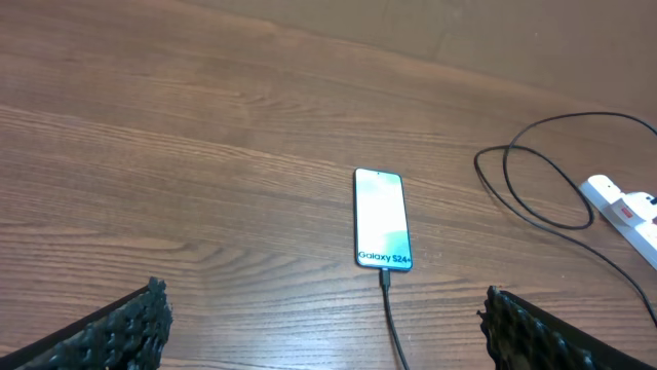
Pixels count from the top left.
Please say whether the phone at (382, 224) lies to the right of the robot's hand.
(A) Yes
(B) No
A
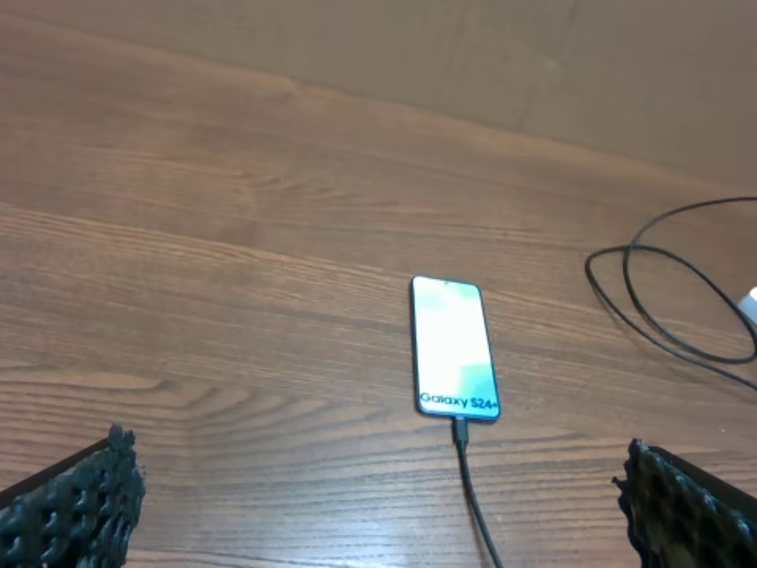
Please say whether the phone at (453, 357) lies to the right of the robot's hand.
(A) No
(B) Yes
B
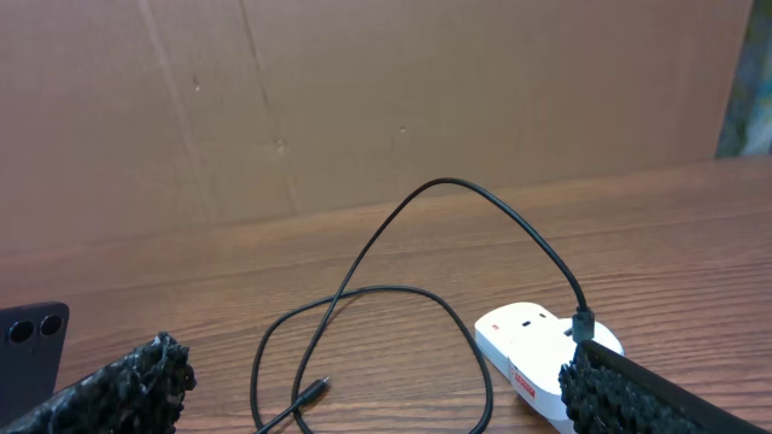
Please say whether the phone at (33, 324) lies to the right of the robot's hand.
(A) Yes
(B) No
B
